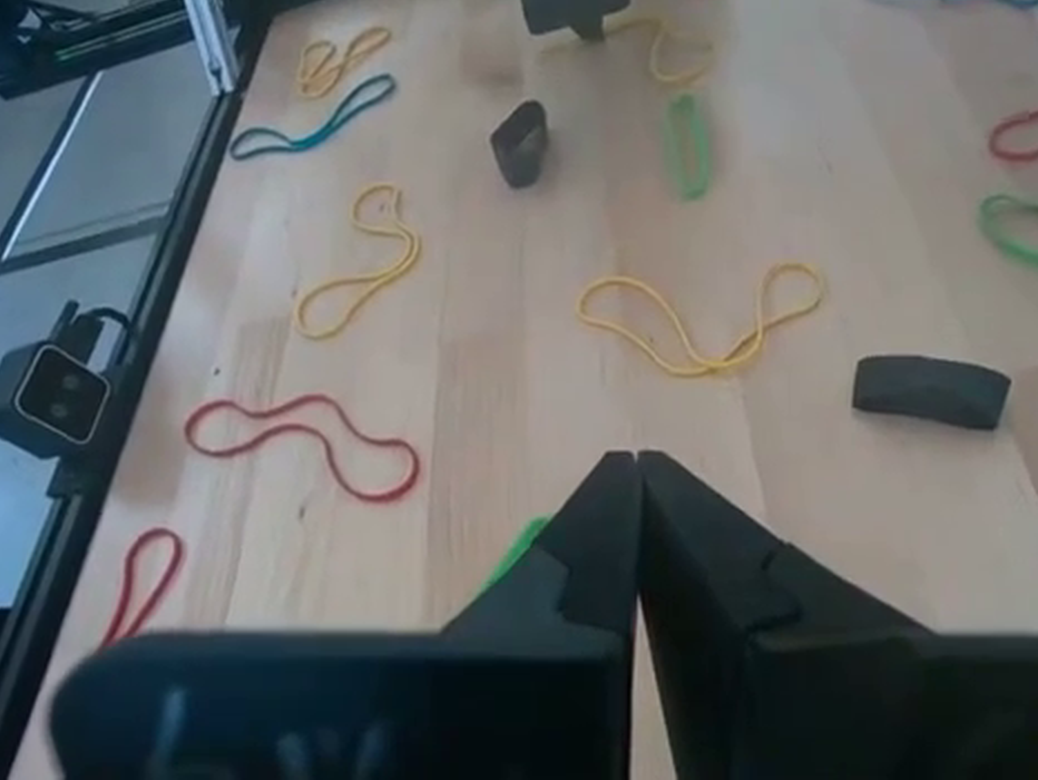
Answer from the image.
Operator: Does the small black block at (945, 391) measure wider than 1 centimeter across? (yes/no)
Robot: yes
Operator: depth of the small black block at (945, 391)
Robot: 26.7 centimeters
